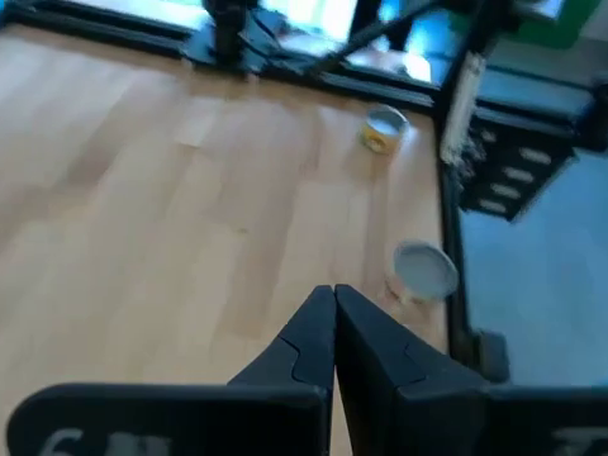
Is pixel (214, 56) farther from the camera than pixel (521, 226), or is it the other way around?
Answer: Pixel (521, 226)
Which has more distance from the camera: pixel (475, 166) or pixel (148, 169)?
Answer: Pixel (475, 166)
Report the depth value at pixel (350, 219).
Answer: 0.522 m
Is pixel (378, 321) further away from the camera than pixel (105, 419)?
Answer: Yes
